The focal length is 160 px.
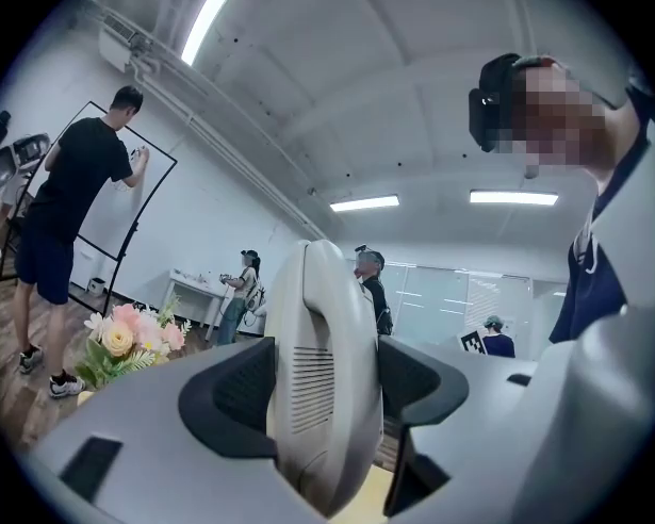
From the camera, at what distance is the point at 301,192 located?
12.544ft

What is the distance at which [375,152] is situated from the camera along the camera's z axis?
254.8 centimetres

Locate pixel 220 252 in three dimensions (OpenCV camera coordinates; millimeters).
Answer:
(-1936, -166, 2620)

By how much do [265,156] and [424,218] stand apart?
12.420 feet

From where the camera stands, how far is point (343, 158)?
2.890 m

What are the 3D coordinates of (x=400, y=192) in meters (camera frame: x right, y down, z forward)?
(1.561, -1.488, 3.096)

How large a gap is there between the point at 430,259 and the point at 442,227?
2.712 feet

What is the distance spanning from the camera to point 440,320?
2329 mm

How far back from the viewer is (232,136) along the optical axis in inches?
94.32

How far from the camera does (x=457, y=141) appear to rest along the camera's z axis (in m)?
1.741

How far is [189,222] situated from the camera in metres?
2.155

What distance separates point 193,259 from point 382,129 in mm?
3794

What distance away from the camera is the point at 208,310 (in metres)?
2.490

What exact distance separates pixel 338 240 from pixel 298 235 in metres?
1.087

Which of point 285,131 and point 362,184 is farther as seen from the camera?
point 362,184

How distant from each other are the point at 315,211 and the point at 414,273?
114.31 inches

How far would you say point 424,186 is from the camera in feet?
9.010

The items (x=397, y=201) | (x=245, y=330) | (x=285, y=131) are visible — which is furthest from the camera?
(x=245, y=330)

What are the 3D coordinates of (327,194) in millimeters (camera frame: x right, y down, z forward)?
(0, -1777, 4032)

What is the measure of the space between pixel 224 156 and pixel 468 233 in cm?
480.3

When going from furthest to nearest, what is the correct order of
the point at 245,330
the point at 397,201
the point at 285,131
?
the point at 245,330 → the point at 285,131 → the point at 397,201

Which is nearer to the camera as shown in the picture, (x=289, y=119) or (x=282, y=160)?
(x=289, y=119)

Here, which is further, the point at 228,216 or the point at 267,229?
the point at 267,229
